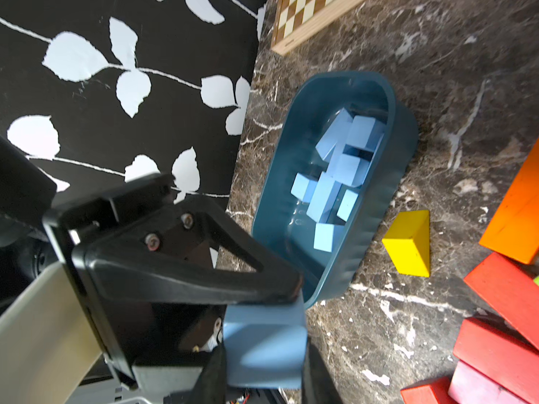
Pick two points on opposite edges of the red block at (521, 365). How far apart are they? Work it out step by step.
Real span ≈ 3.1 cm
Endpoints: (509, 390), (531, 347)
Span in pixels = √((531 − 509)² + (390 − 347)²) = 48 px
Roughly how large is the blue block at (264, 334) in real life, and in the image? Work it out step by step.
Real span ≈ 3.0 cm
Endpoints: (262, 305), (269, 388)
Span in pixels = √((269 − 262)² + (388 − 305)²) = 83 px
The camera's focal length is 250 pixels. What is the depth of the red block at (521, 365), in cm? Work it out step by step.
Depth = focal length × real span / span in pixels = 250 × 3.1 / 48 = 16.1 cm
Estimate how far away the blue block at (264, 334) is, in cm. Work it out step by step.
Depth = focal length × real span / span in pixels = 250 × 3.0 / 83 = 9.0 cm
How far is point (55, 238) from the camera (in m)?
0.103
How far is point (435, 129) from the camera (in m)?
0.233
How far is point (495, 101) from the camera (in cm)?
19.7
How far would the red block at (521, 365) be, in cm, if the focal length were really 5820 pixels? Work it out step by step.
Depth = focal length × real span / span in pixels = 5820 × 3.1 / 48 = 375.9 cm
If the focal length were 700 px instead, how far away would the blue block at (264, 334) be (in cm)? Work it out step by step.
Depth = focal length × real span / span in pixels = 700 × 3.0 / 83 = 25.3 cm
